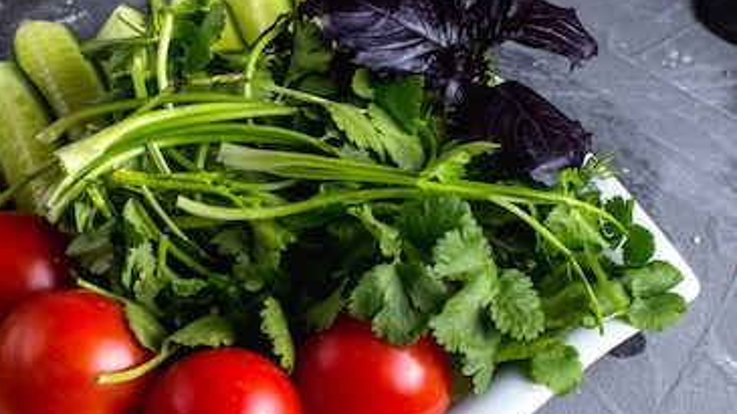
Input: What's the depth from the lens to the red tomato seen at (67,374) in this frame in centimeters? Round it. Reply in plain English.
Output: The camera is 84 cm from the red tomato seen at (67,374).
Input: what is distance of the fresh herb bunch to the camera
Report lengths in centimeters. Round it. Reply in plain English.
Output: About 88 cm from the camera.
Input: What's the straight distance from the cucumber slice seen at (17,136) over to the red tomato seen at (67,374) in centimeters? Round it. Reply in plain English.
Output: I'd say 15 cm.
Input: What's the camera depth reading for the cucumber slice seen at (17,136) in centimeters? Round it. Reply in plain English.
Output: Around 96 cm.
